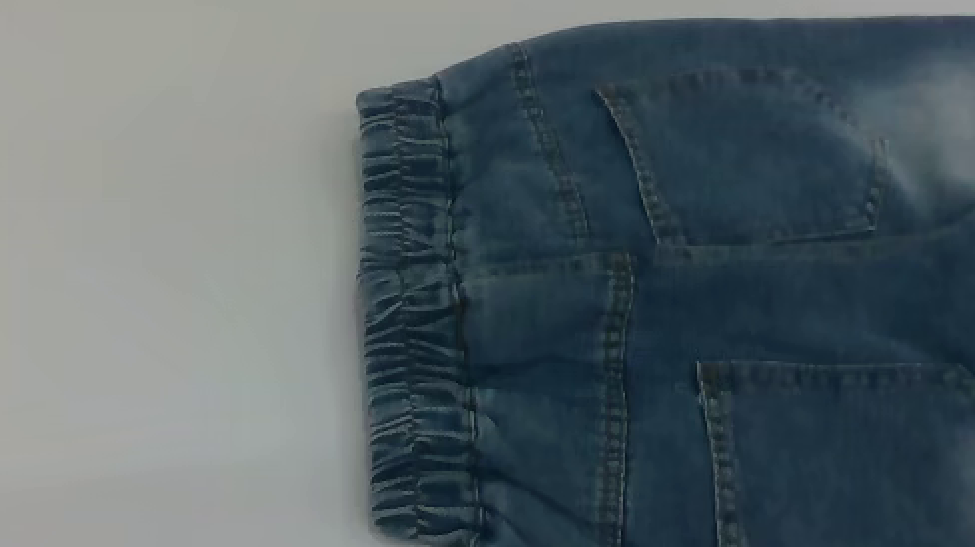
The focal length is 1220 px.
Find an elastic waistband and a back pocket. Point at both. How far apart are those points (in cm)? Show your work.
Elastic waistband: pixel (414, 352), depth ≈ 51.2 cm
Back pocket: pixel (884, 498), depth ≈ 47.7 cm
Difference across the image ≈ 19.2 cm
Depth difference = 51.2 - 47.7 = 3.5 cm
Straight-line distance = √(difference across the image² + depth difference²) = √(19.2² + 3.5²) = 19.5 cm
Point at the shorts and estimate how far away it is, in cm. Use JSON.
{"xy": [724, 292], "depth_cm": 53.1}
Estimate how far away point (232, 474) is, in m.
0.49
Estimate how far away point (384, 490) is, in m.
0.48
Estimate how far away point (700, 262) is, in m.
0.54
